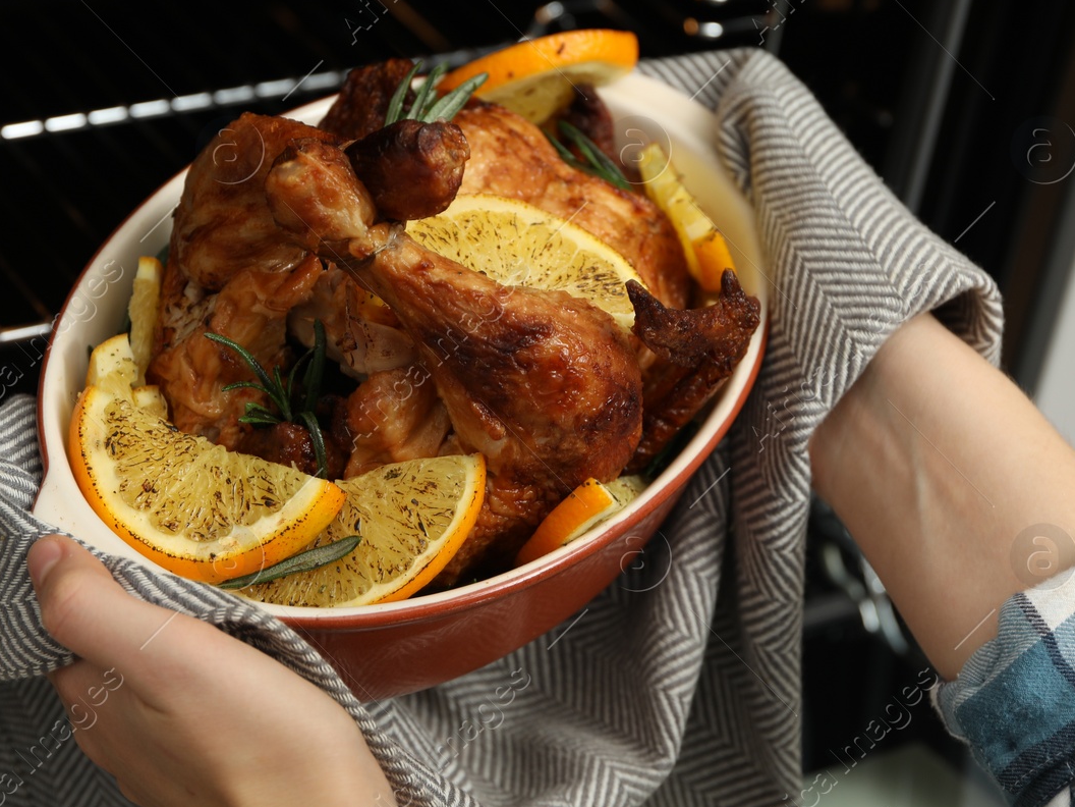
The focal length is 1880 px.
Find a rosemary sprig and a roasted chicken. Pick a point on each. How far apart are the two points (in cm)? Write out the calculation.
Rosemary sprig: at (286, 391), depth ~ 55.7 cm
Roasted chicken: at (431, 310), depth ~ 51.3 cm
Gap in the image plane ~ 4.9 cm
Depth gap = 55.7 - 51.3 = 4.4 cm
Straight-line distance = sqrt(gap in the image plane**2 + depth gap**2) = sqrt(4.9**2 + 4.4**2) = 6.6 cm
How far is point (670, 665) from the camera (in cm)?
61.0
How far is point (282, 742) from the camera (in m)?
0.509
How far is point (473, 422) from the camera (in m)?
0.530
